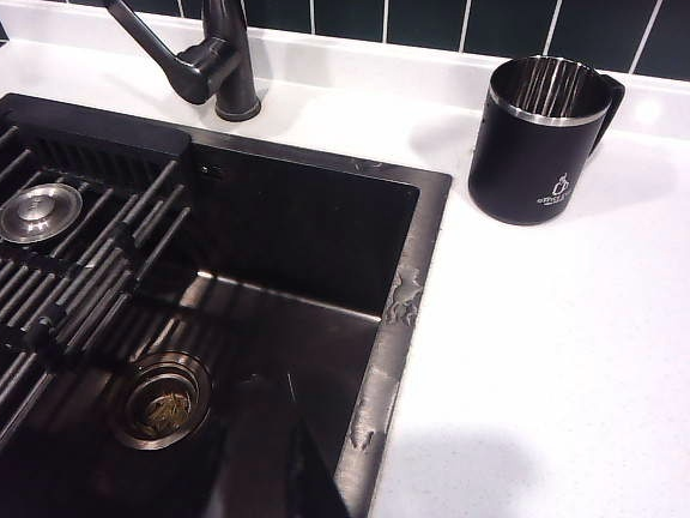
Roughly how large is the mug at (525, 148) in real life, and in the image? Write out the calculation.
Actual size ~ 13.2 cm
Opposite edges: (492, 216), (570, 60)
Size in the image = sqrt((570 - 492)**2 + (216 - 60)**2) = 174 px
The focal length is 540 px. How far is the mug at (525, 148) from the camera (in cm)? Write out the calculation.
Depth = focal length * actual size / size in the image = 540 * 13.2 / 174 = 41.0 cm
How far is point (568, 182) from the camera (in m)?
0.418
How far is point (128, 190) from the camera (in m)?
0.596
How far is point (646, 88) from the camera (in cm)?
49.4
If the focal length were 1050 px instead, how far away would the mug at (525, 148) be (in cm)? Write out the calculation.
Depth = focal length * actual size / size in the image = 1050 * 13.2 / 174 = 79.7 cm
